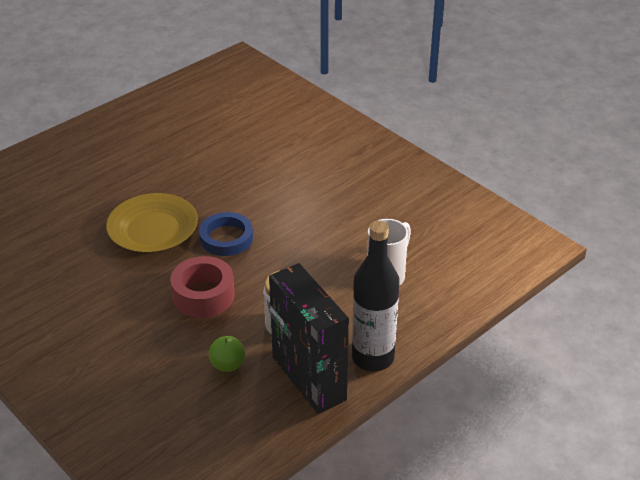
- Can I get the width of the plate? I need it in cm.
- 18 centimeters
- is the bottle thinner than 11 centimeters across
- Yes
- Planning a pinch grasp on the roll of tape @ (202, 299): how wide is it? I need it in cm.
- 11 centimeters
